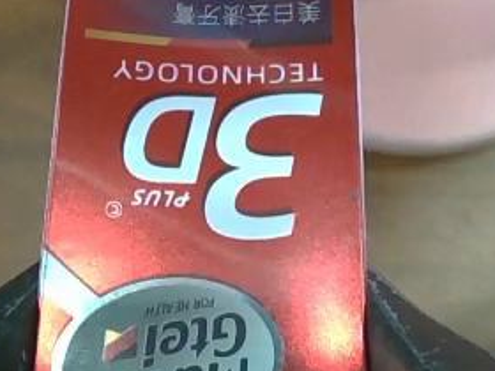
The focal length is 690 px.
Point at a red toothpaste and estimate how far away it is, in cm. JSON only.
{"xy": [202, 329], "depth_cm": 11.3}
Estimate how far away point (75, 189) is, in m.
0.12
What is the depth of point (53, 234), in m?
0.12
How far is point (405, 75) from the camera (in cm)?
24.5
